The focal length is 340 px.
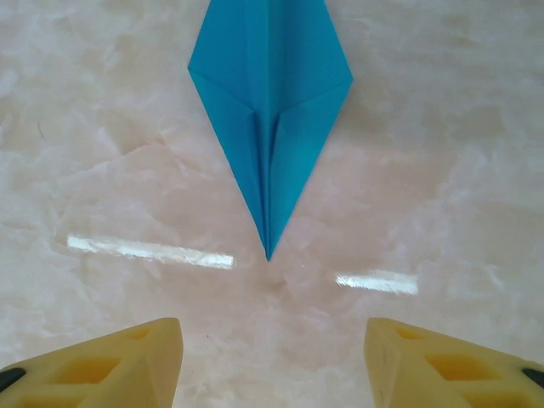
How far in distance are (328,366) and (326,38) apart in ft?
0.741

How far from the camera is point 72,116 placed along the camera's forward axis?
234 mm

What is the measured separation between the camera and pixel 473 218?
0.226 m

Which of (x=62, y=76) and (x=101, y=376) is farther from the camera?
(x=62, y=76)

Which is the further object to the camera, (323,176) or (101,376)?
(323,176)

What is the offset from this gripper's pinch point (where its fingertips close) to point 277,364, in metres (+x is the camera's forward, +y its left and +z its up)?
(0.129, -0.003, -0.070)

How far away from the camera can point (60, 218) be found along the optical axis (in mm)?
230

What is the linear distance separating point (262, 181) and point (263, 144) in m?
0.025

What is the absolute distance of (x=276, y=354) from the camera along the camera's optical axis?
0.223 m

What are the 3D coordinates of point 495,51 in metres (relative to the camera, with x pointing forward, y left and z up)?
(0.233, -0.157, 0.110)

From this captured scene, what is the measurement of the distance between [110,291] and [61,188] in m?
0.080

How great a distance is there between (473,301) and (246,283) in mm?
154

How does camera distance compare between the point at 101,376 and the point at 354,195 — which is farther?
the point at 354,195

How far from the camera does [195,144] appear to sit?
9.11 inches

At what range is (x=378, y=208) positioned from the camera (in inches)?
8.96

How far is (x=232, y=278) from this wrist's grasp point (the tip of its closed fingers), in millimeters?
136

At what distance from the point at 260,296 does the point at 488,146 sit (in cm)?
18.8

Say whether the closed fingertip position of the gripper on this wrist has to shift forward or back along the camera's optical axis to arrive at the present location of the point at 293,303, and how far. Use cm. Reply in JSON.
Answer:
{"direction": "forward", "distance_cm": 13.2}

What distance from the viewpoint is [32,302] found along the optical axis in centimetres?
22.7

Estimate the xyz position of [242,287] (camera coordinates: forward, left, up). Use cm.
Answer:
(22.6, 2.0, -5.4)

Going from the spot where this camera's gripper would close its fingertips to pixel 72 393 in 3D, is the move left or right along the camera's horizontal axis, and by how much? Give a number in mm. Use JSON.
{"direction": "left", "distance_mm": 35}

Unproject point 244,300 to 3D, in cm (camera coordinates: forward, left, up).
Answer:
(22.5, 1.9, -6.3)

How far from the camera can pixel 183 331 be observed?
22.5 cm

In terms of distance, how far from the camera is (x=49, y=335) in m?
0.226

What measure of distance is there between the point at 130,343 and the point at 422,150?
0.713 ft
